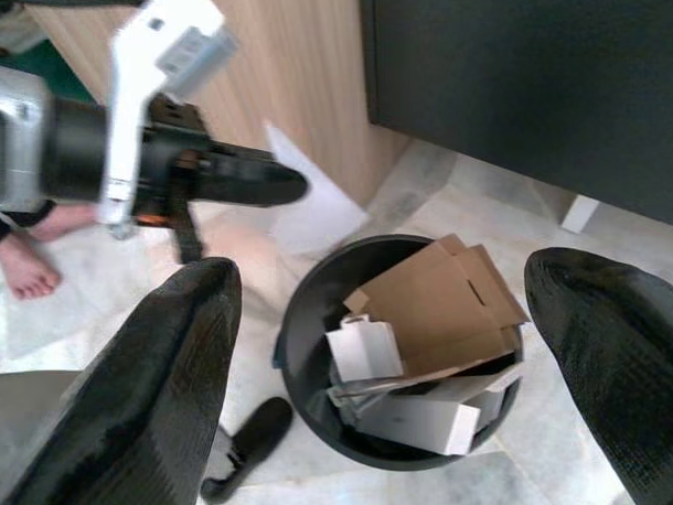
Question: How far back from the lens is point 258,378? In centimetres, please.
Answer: 81.6 cm

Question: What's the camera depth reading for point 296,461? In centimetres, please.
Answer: 74.4 cm

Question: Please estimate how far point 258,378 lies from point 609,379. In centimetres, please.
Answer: 79.3 cm

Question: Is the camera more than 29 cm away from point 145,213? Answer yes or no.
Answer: no

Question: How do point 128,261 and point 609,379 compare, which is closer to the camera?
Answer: point 609,379

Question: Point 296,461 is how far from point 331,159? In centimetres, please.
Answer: 50.7 cm

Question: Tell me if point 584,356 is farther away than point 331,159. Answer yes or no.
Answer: no

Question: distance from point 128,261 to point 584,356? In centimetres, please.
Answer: 102.6 cm

